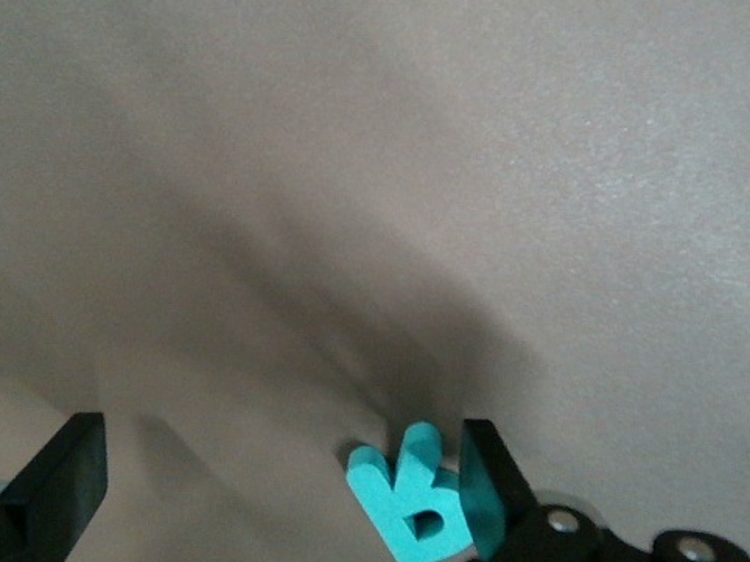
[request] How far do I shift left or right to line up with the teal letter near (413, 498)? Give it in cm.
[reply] It comes to 3.3 cm to the right.
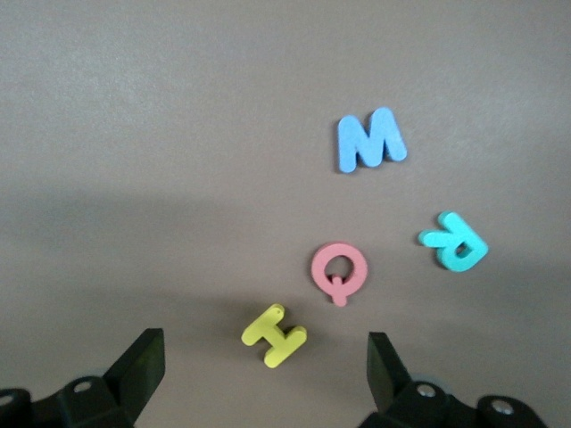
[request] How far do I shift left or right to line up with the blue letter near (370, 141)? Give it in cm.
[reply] It comes to 5.7 cm to the right.
